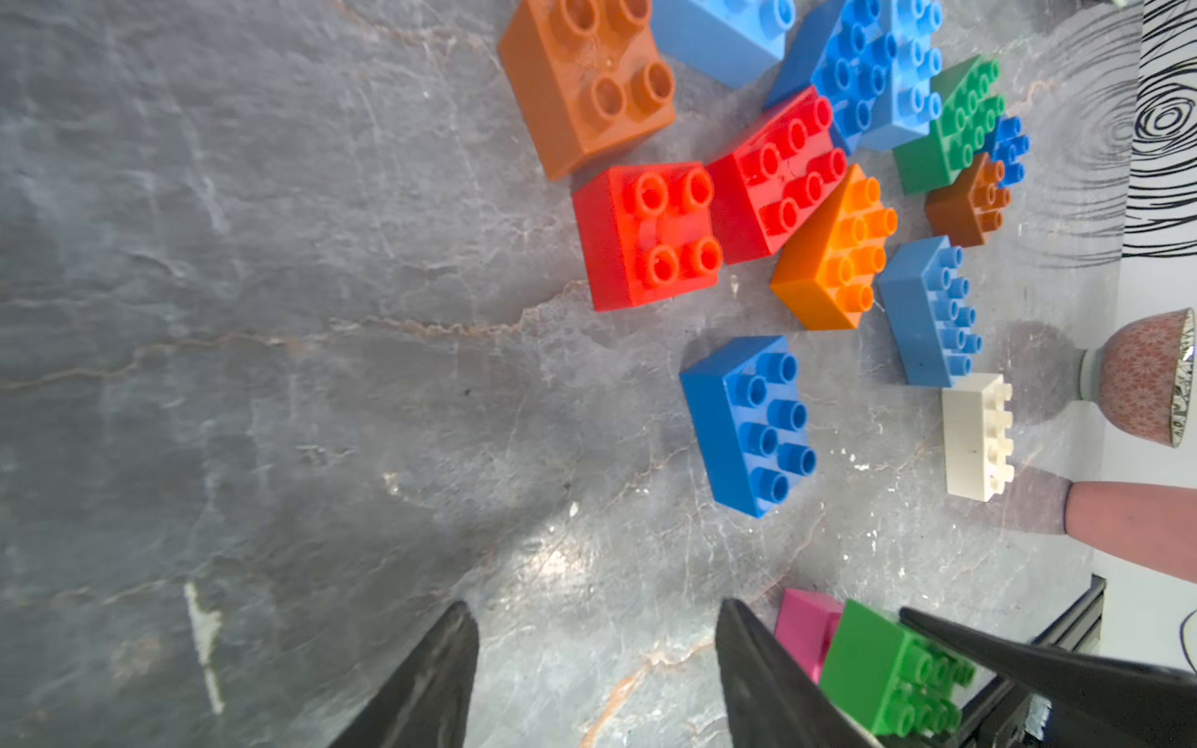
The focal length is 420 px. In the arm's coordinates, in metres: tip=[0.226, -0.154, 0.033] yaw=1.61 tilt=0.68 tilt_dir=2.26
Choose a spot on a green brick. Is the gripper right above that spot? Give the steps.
Green brick: at (891, 676)
Going straight down, the gripper lands at: (543, 565)
Error right in the image: about 0.096 m
Error up in the image: about -0.040 m
Image right, in the arm's axes = (cos(yaw), sin(yaw)) = (cos(1.61), sin(1.61)) = (-0.039, 0.999)
Image up, in the arm's axes = (-sin(yaw), cos(yaw)) = (-0.999, -0.039)
Move = error right * image right + error up * image up = 0.096 * (-0.039, 0.999) + (-0.040) * (-0.999, -0.039) = (0.036, 0.097) m
New position = tip + move = (0.226, -0.154) + (0.036, 0.097) = (0.262, -0.057) m
Distance to move = sqrt(0.036^2 + 0.097^2) = 0.103 m
Lined up (within 0.02 m)? 0.103 >= 0.02, so no
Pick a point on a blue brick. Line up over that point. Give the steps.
Blue brick: at (742, 391)
Going straight down, the gripper lands at: (543, 565)
Error right in the image: about 0.056 m
Error up in the image: about 0.044 m
Image right, in the arm's axes = (cos(yaw), sin(yaw)) = (cos(1.61), sin(1.61)) = (-0.039, 0.999)
Image up, in the arm's axes = (-sin(yaw), cos(yaw)) = (-0.999, -0.039)
Move = error right * image right + error up * image up = 0.056 * (-0.039, 0.999) + 0.044 * (-0.999, -0.039) = (-0.046, 0.054) m
New position = tip + move = (0.226, -0.154) + (-0.046, 0.054) = (0.180, -0.100) m
Distance to move = sqrt((-0.046)^2 + 0.054^2) = 0.071 m
Lined up already (within 0.02 m)? 0.071 >= 0.02, so no
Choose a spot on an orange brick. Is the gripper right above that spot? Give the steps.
Orange brick: at (588, 71)
Going straight down, the gripper lands at: (543, 565)
Error right in the image: about 0.005 m
Error up in the image: about 0.115 m
Image right, in the arm's axes = (cos(yaw), sin(yaw)) = (cos(1.61), sin(1.61)) = (-0.039, 0.999)
Image up, in the arm's axes = (-sin(yaw), cos(yaw)) = (-0.999, -0.039)
Move = error right * image right + error up * image up = 0.005 * (-0.039, 0.999) + 0.115 * (-0.999, -0.039) = (-0.115, 0.001) m
New position = tip + move = (0.226, -0.154) + (-0.115, 0.001) = (0.111, -0.153) m
Distance to move = sqrt((-0.115)^2 + 0.001^2) = 0.115 m
Lined up (within 0.02 m)? 0.115 >= 0.02, so no
